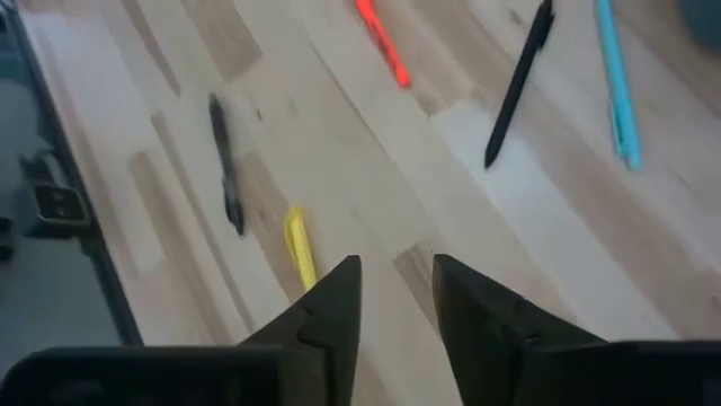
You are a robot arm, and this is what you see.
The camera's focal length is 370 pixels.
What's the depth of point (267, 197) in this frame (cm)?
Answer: I'd estimate 32.1 cm.
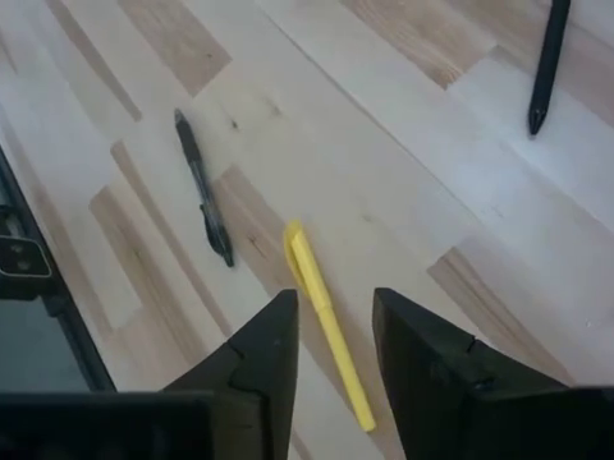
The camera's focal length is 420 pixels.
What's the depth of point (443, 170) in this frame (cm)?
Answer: I'd estimate 26.3 cm.
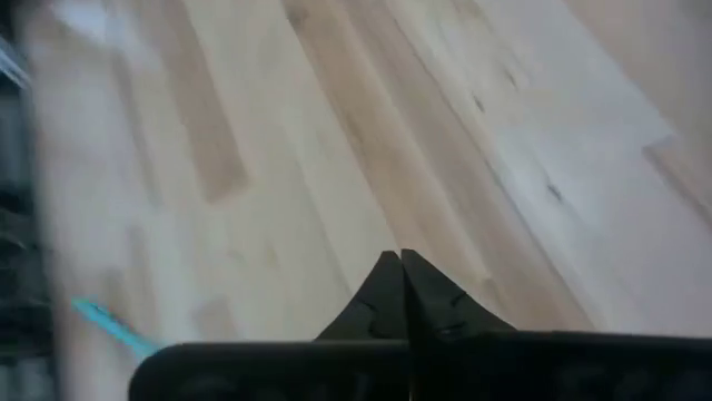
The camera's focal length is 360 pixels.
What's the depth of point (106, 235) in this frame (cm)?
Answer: I'd estimate 31.1 cm.
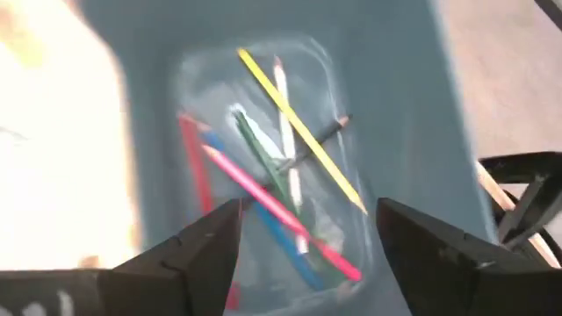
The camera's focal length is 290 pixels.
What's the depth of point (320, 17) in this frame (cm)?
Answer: I'd estimate 22.7 cm.
